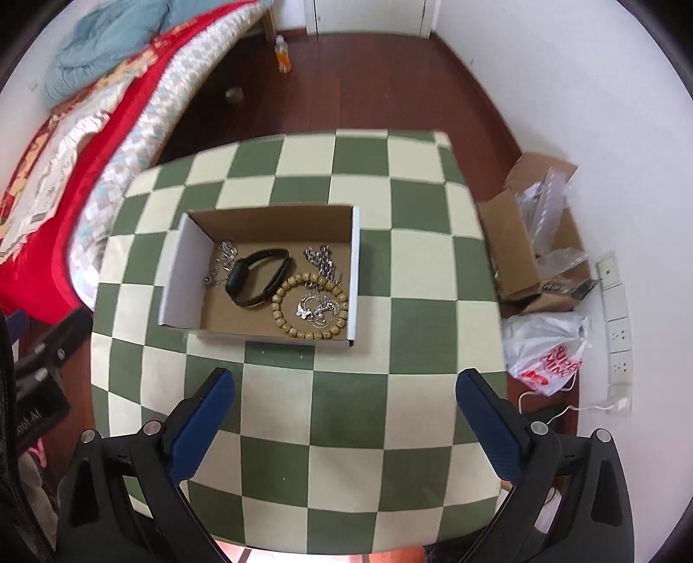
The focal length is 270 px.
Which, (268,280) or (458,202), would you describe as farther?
(458,202)

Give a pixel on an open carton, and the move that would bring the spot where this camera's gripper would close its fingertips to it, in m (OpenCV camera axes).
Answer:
(515, 256), offset (0.433, -0.134, 0.447)

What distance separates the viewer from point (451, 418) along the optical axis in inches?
9.27

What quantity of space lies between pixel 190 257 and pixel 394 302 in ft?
0.70

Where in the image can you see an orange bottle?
(284, 54)

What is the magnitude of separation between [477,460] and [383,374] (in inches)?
5.84

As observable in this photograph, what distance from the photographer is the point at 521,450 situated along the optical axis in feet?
0.18

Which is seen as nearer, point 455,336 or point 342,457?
point 342,457

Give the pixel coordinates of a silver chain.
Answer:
(225,260)

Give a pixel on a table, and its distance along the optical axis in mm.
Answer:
(424, 277), 274 mm

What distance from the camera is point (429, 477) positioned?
21.9 centimetres

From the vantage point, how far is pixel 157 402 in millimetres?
240

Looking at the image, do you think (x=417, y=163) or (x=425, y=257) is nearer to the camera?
(x=425, y=257)

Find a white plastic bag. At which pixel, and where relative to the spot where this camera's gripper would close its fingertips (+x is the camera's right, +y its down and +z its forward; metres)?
[545, 351], offset (0.486, 0.101, 0.375)

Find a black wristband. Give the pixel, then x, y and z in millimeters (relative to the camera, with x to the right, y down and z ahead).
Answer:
[260,277], at (-89, -18, 275)

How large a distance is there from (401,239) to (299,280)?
0.392 feet

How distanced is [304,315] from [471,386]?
192 mm

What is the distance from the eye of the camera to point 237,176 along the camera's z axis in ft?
1.04

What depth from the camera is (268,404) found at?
24.3 cm

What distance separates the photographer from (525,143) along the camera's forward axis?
28.90 inches

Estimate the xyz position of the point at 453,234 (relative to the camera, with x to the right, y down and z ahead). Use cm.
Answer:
(12.6, -6.9, 28.7)

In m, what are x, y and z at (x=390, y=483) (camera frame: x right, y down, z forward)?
(0.047, 0.190, 0.219)

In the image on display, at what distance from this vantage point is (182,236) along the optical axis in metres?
0.22
